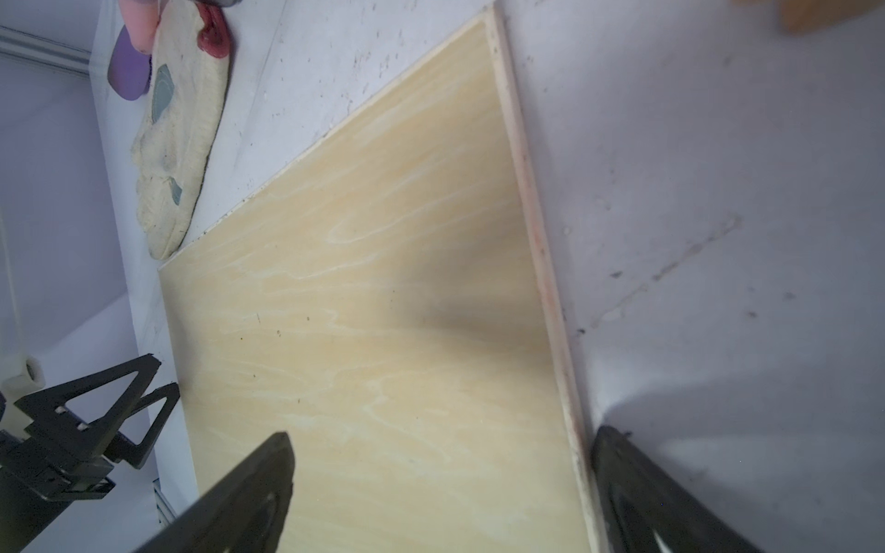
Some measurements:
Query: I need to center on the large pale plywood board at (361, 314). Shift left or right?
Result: left
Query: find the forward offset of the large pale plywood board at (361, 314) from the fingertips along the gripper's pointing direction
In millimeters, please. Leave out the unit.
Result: 64
